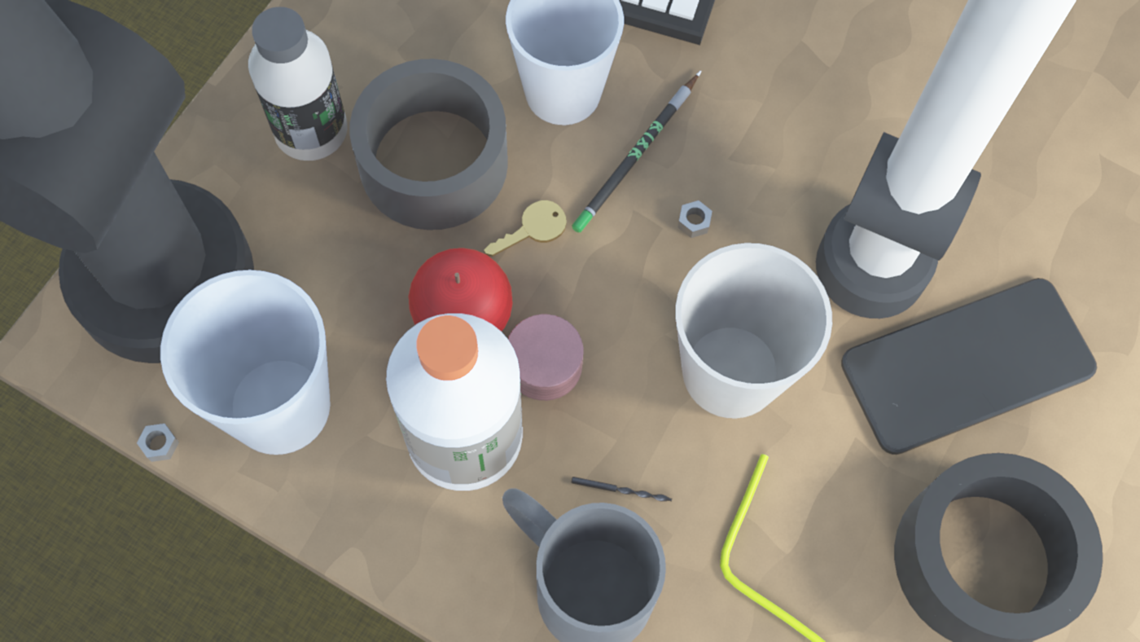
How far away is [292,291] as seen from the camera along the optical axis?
0.733 meters

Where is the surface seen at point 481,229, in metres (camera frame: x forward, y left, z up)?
(0.862, 0.056, 0.058)

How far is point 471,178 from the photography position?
0.821 m

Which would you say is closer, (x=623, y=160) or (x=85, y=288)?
(x=85, y=288)

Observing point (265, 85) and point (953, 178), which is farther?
point (265, 85)

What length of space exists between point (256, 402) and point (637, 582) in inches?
9.90

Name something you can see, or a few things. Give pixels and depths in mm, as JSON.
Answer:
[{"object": "nut", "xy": [699, 211], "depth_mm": 863}, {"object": "phone", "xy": [967, 365], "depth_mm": 826}]

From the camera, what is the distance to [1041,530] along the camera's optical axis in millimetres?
792

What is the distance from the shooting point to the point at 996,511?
0.803 m

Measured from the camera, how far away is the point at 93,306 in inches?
31.54

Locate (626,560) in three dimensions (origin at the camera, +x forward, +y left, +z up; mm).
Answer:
(784, -33, -139)

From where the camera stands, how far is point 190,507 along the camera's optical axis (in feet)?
4.892

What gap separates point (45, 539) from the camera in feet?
4.841

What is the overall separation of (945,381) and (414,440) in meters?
0.326

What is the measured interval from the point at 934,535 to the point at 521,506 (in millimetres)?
229

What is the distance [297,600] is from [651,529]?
33.15 inches

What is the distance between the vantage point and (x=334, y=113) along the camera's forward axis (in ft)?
2.780

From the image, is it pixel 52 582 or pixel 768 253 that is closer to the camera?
pixel 768 253
